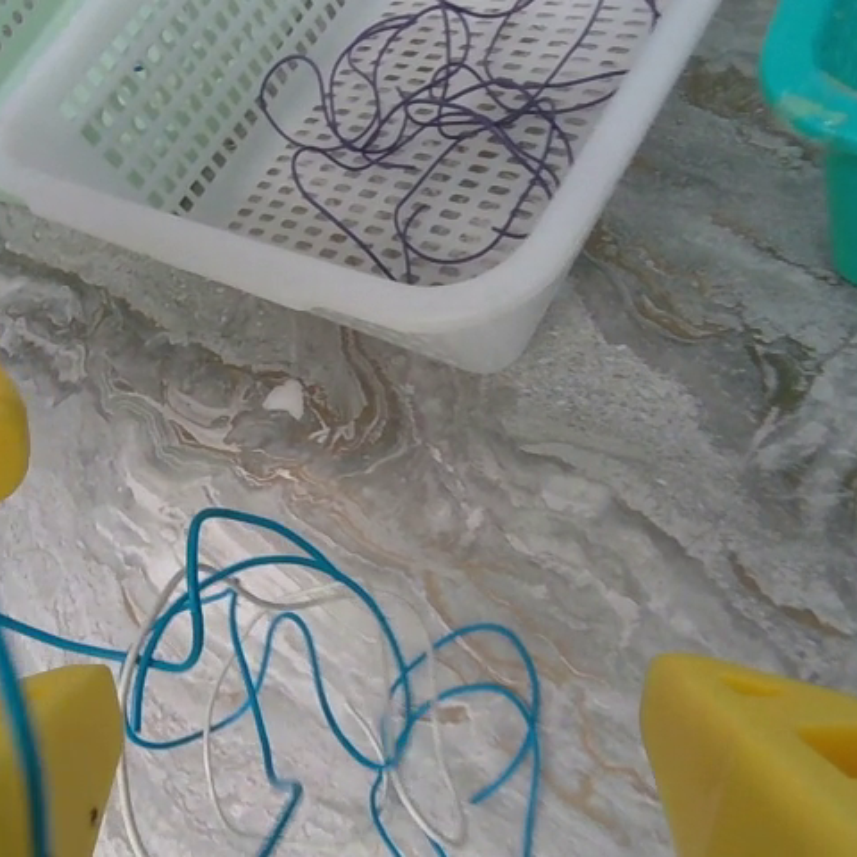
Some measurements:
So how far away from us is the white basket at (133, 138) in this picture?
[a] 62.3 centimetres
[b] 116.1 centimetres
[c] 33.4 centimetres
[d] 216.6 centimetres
c
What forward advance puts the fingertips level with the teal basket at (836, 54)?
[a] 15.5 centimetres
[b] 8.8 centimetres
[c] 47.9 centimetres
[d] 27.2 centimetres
a
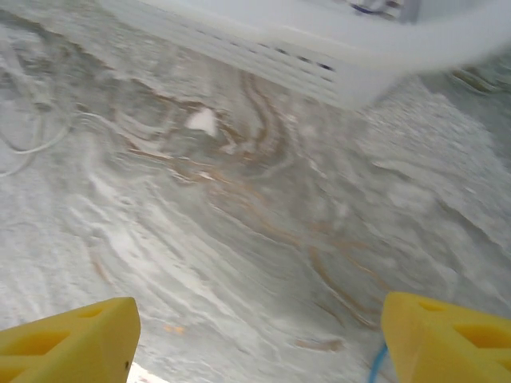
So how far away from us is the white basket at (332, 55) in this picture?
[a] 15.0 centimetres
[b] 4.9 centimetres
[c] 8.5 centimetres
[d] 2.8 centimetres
c
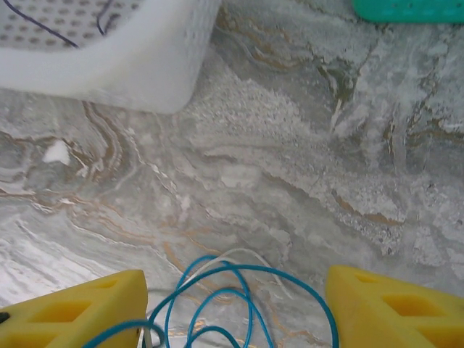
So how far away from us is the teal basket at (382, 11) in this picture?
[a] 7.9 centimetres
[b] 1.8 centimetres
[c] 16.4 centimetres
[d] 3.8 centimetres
c
